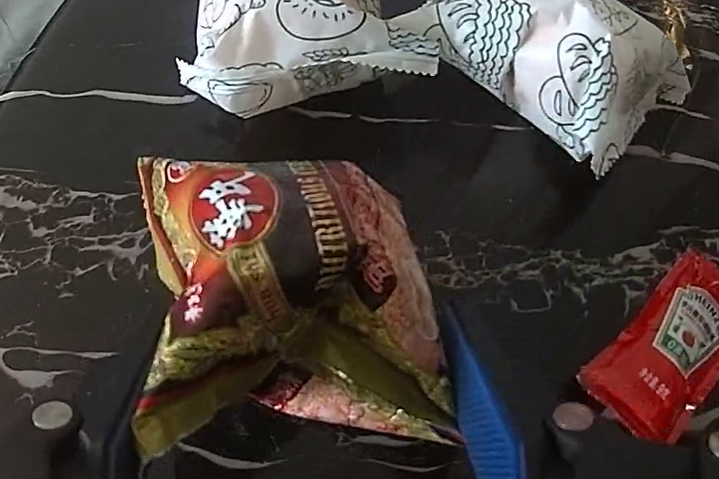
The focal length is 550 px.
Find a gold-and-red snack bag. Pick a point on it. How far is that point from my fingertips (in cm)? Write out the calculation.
Where the fingertips would meet: pixel (313, 304), depth ≈ 13.1 cm
Gold-and-red snack bag: pixel (289, 268), depth ≈ 9.6 cm
Forward = object depth - fingertip depth = 9.6 - 13.1 = -3.5 cm
Right of the fingertips ≈ -0.4 cm
Down from the fingertips ≈ -1.6 cm
Straight-line distance = sqrt(forward^2 + right^2 + down^2) = sqrt((-3.5)^2 + (-0.4)^2 + (-1.6)^2) = 3.9 cm
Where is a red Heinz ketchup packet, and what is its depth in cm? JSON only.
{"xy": [662, 365], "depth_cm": 12.9}
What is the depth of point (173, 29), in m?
0.23
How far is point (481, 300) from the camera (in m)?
0.15
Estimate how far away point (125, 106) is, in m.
0.20
